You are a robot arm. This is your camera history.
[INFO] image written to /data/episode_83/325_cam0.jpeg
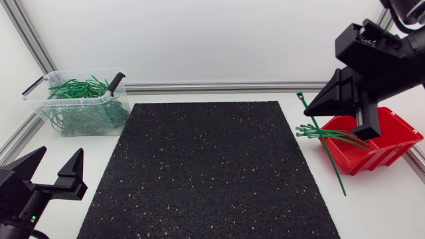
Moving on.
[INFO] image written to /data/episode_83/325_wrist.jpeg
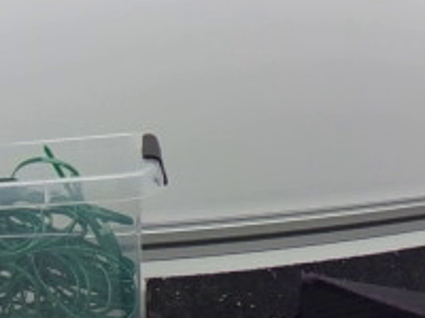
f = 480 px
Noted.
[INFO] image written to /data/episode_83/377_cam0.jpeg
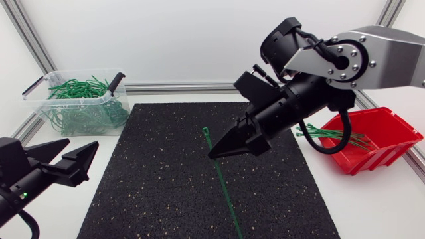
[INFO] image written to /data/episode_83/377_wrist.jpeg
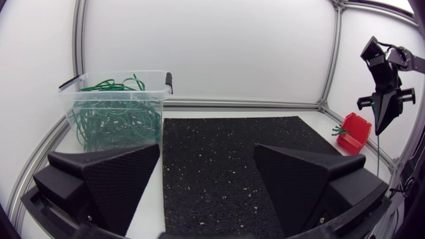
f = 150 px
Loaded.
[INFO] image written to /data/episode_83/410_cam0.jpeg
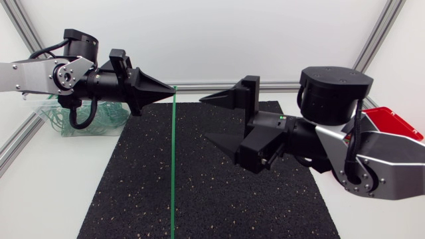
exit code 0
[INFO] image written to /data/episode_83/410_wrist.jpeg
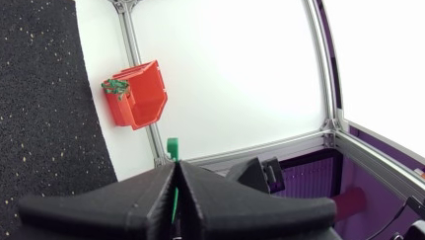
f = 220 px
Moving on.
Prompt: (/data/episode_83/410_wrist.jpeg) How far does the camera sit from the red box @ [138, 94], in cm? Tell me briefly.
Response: The red box @ [138, 94] appears at a camera distance of 73.8cm.

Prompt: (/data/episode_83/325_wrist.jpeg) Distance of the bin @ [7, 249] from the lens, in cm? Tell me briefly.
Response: Seen from the camera, the bin @ [7, 249] lies at a depth of 29.9cm.

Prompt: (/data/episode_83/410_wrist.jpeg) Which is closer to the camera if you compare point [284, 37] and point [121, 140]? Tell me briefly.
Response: The nearer to the camera, of point [284, 37] and point [121, 140], is point [121, 140].

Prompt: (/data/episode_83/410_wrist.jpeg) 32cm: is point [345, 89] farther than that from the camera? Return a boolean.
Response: True

